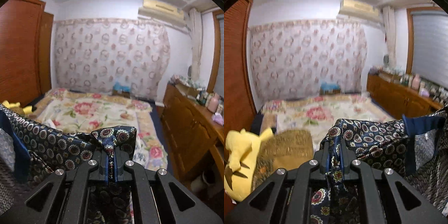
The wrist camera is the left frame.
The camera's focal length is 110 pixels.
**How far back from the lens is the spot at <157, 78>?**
The spot at <157, 78> sits about 180.5 centimetres away.

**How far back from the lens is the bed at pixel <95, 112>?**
The bed at pixel <95, 112> sits about 108.4 centimetres away.

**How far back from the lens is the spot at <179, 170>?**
The spot at <179, 170> sits about 99.2 centimetres away.

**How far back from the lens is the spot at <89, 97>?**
The spot at <89, 97> sits about 135.2 centimetres away.

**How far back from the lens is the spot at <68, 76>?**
The spot at <68, 76> sits about 201.4 centimetres away.

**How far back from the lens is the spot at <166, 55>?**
The spot at <166, 55> sits about 156.9 centimetres away.

